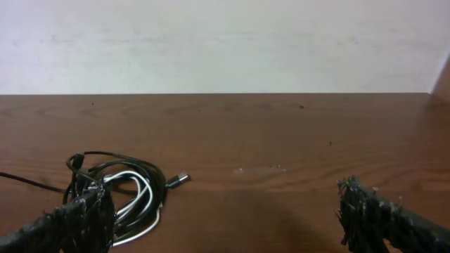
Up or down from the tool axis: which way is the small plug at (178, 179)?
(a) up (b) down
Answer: (b) down
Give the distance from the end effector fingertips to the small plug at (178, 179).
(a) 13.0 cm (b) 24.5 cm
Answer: (b) 24.5 cm
